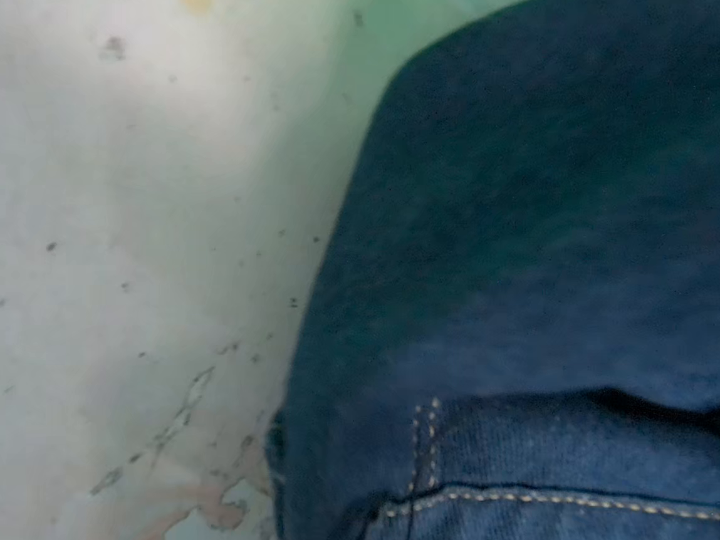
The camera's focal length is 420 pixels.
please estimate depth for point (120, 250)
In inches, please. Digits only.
3.6
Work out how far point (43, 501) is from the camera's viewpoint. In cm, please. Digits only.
8.2
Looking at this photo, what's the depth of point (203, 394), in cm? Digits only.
9.6
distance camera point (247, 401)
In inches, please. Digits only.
3.9
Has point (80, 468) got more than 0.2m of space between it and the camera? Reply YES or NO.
NO
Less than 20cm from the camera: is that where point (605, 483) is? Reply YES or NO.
YES
